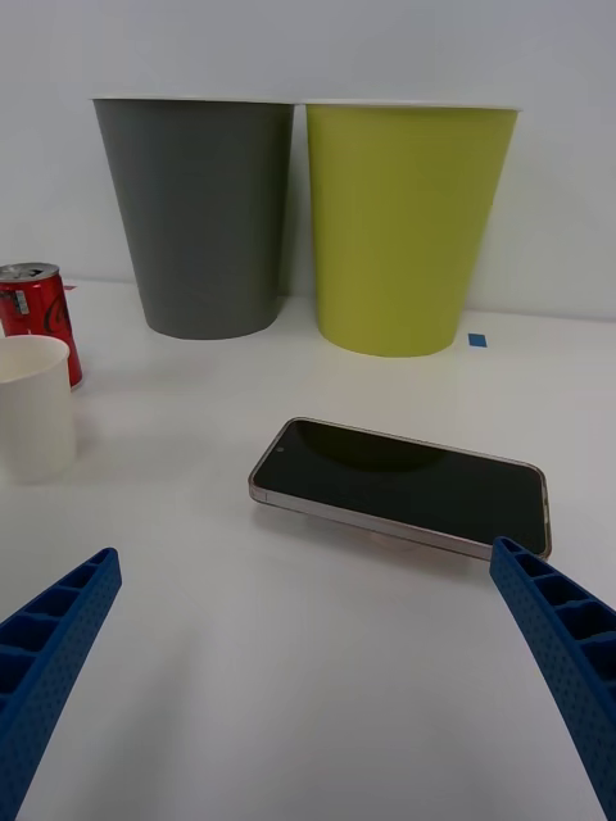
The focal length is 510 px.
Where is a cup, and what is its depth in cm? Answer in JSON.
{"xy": [37, 431], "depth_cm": 31.5}
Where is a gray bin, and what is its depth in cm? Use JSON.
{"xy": [202, 209], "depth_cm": 47.7}
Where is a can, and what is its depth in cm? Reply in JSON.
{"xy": [26, 298], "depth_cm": 38.6}
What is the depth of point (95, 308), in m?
0.630
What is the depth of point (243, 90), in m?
0.572
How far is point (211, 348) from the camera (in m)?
0.534
